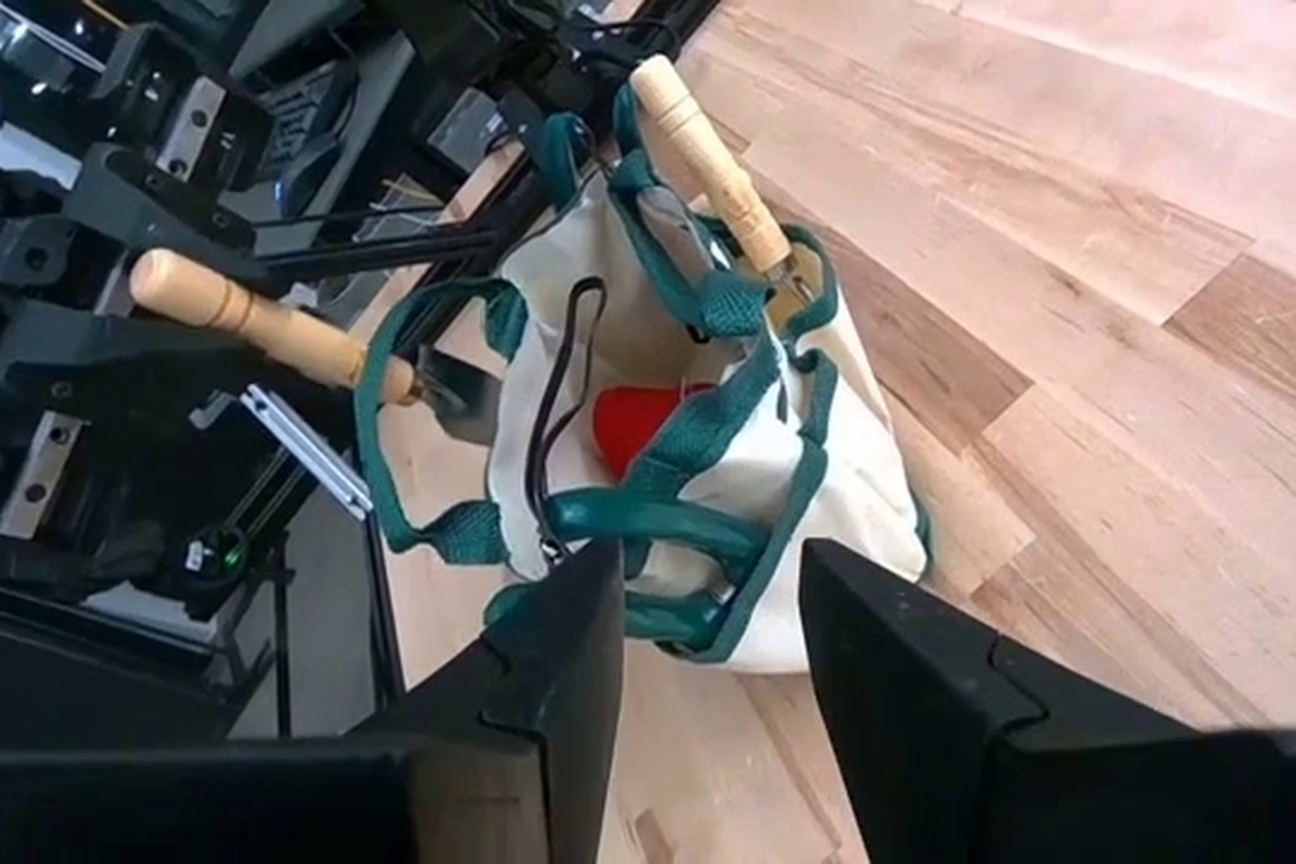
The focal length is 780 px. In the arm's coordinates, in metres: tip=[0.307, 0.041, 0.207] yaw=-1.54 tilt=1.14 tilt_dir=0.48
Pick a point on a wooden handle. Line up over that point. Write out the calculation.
Wooden handle: pixel (181, 289)
Spot straight below the gripper: (1171, 776)
Error right in the image ≈ -0.143 m
Error up in the image ≈ 0.109 m
Image right, in the arm's axes = (cos(yaw), sin(yaw)) = (cos(-1.54), sin(-1.54)) = (0.031, -1.000)
Image up, in the arm's axes = (-sin(yaw), cos(yaw)) = (1.000, 0.031)
Move = error right * image right + error up * image up = -0.143 * (0.031, -1.000) + 0.109 * (1.000, 0.031) = (0.105, 0.146) m
Goal = tip + move = (0.307, 0.041) + (0.105, 0.146) = (0.412, 0.187) m
Distance to move = sqrt(0.105^2 + 0.146^2) = 0.180 m
Lined up before moving (within 0.02 m)? 0.180 >= 0.02, so no
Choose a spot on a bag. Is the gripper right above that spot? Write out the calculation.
Bag: pixel (709, 478)
Spot straight below the gripper: (1171, 776)
Error right in the image ≈ -0.066 m
Error up in the image ≈ 0.075 m
Image right, in the arm's axes = (cos(yaw), sin(yaw)) = (cos(-1.54), sin(-1.54)) = (0.031, -1.000)
Image up, in the arm's axes = (-sin(yaw), cos(yaw)) = (1.000, 0.031)
Move = error right * image right + error up * image up = -0.066 * (0.031, -1.000) + 0.075 * (1.000, 0.031) = (0.073, 0.068) m
Goal = tip + move = (0.307, 0.041) + (0.073, 0.068) = (0.380, 0.109) m
Distance to move = sqrt(0.073^2 + 0.068^2) = 0.100 m
Lined up (within 0.02 m)? 0.100 >= 0.02, so no
